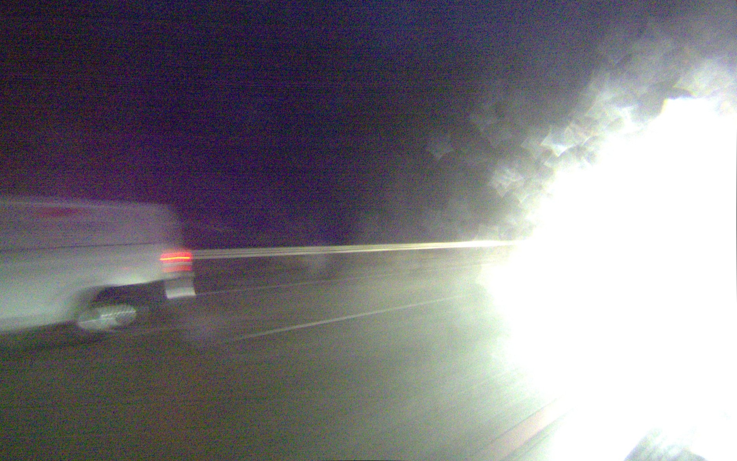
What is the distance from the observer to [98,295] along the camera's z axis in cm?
499

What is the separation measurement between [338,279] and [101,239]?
21.6 feet

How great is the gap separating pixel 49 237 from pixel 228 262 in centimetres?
1116

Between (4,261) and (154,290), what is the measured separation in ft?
5.31

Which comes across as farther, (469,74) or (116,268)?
(116,268)

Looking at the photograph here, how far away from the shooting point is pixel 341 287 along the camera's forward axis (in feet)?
31.0

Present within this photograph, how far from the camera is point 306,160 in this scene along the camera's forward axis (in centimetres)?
3514

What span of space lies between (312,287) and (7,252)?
596 cm

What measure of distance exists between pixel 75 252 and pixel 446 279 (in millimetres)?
8691

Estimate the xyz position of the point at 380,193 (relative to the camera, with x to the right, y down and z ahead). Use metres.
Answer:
(1.17, -2.11, 25.90)

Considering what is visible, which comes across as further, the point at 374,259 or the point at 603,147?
the point at 603,147

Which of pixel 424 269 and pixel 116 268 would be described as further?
pixel 424 269

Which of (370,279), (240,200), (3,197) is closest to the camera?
(3,197)

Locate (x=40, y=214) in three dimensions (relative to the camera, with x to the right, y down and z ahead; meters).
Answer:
(-3.98, -0.14, 4.70)

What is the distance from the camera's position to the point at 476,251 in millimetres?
22629

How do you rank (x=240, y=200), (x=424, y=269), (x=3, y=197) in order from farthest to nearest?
1. (x=240, y=200)
2. (x=424, y=269)
3. (x=3, y=197)

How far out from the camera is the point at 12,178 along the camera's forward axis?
4.50 meters

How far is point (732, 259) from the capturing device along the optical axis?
15.3 m

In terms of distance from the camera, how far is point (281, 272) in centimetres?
1374

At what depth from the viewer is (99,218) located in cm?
509

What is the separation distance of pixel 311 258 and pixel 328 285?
217 inches

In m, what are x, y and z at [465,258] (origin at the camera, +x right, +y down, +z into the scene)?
(4.94, 1.53, 18.54)

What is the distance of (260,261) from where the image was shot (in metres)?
16.2
